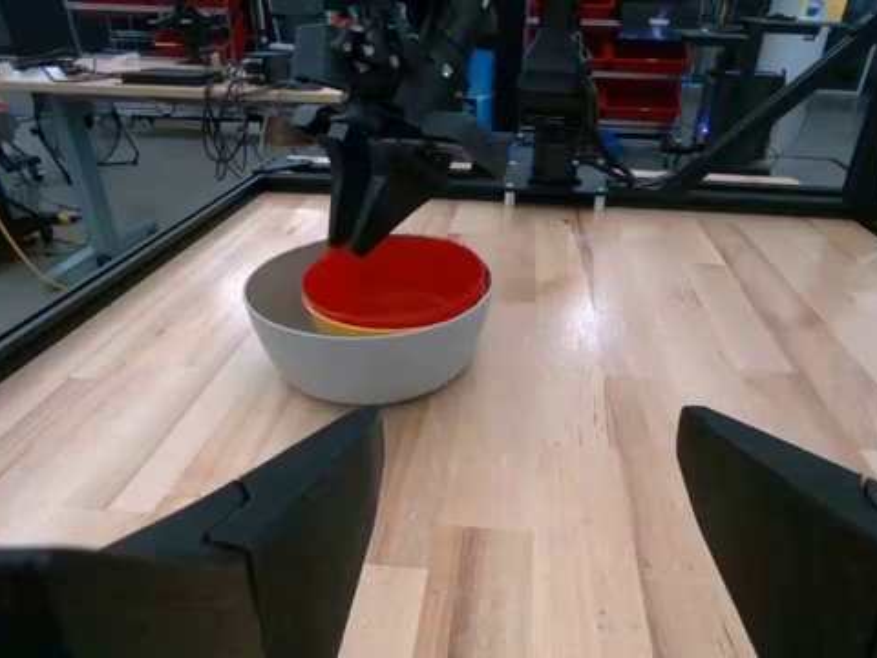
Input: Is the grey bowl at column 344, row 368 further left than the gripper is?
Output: Yes.
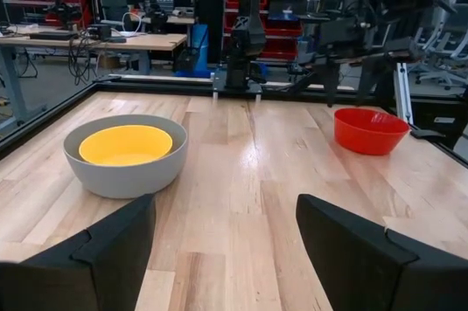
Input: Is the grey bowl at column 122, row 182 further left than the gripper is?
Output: Yes.
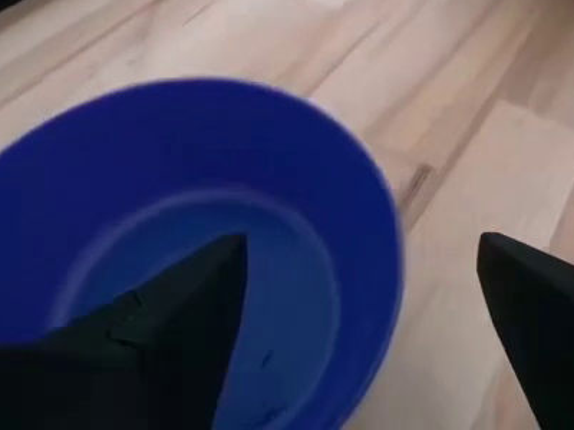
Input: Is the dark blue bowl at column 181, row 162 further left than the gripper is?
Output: Yes.
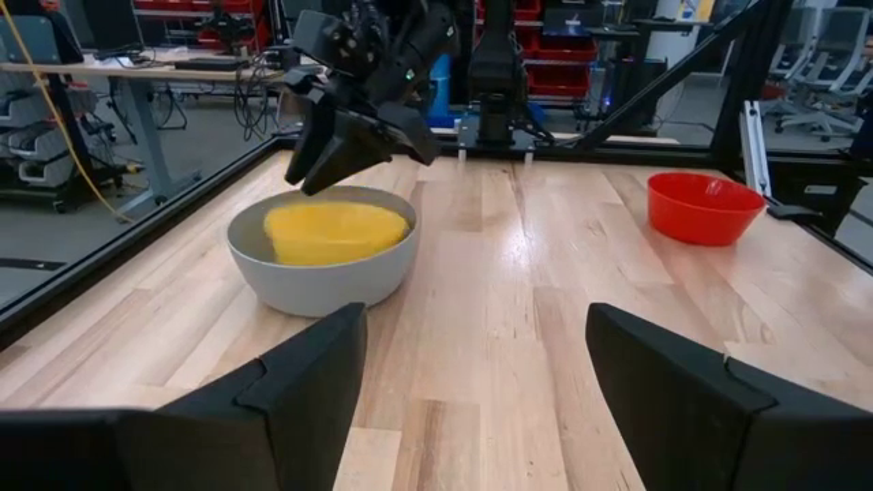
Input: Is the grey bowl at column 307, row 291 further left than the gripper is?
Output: Yes.
